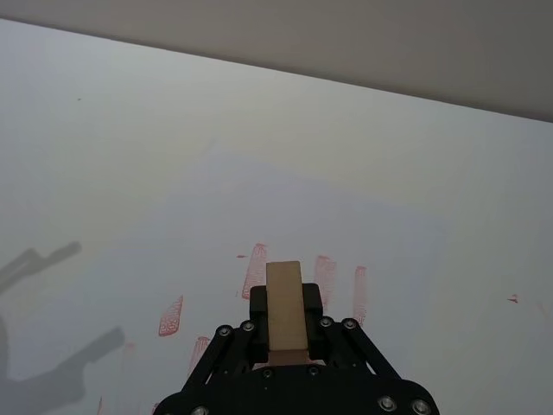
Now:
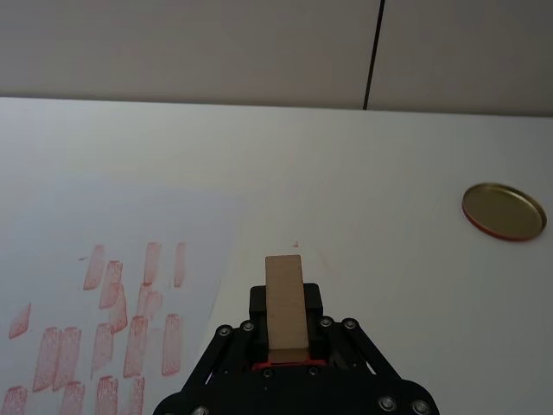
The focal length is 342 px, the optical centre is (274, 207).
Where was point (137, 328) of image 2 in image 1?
hidden
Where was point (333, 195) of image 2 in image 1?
out of view
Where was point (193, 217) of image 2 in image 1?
[375, 234]
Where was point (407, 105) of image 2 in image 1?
out of view
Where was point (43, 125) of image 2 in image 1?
[204, 90]
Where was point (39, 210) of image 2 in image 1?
[195, 184]
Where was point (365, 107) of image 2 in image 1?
out of view
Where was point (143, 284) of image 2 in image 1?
hidden
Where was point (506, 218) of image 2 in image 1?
out of view
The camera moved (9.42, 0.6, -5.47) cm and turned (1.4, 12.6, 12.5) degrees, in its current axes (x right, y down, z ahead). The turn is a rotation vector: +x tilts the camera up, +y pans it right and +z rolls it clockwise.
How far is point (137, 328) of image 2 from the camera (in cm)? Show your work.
Match in image 1: hidden, so can't triangulate
Estimated depth ≈ 24.1 cm
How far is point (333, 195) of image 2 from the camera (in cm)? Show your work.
Match in image 1: out of view, so can't triangulate
Estimated depth ≈ 32.3 cm
